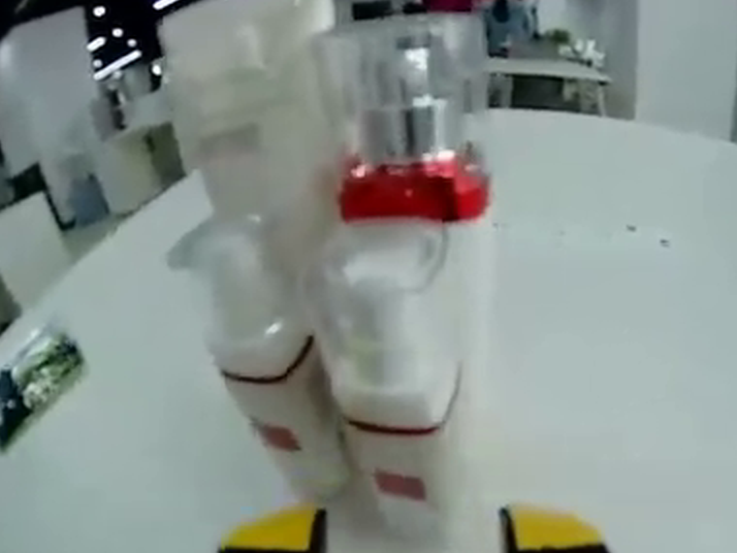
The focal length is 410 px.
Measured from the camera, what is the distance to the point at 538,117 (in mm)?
701

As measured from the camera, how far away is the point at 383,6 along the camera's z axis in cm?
457.9

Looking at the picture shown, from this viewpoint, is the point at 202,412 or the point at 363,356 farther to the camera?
the point at 202,412

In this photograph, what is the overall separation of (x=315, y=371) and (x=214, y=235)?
0.166ft

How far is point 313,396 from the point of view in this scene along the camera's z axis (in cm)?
12.3

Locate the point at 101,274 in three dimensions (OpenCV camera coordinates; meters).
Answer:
(-0.324, -0.014, 0.417)

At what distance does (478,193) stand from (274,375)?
7.5cm

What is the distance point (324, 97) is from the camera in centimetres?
9.6

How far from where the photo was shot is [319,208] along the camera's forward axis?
10.9 cm

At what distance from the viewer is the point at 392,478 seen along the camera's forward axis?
0.345ft

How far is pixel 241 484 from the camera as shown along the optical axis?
167 mm

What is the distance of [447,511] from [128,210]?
12.674 ft

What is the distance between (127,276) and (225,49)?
376 millimetres

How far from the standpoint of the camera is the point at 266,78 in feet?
0.32

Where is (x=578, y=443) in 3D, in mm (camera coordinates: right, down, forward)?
(94, 73, 153)

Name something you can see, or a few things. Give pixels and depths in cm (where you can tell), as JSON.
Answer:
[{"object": "red-collared bottle", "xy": [408, 162], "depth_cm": 9.2}, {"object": "small clear-capped bottle", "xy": [398, 375]}, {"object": "white tube", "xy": [256, 84], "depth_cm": 9.8}, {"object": "twin bottle", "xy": [256, 365], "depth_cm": 11.3}]

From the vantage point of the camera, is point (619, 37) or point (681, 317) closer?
point (681, 317)
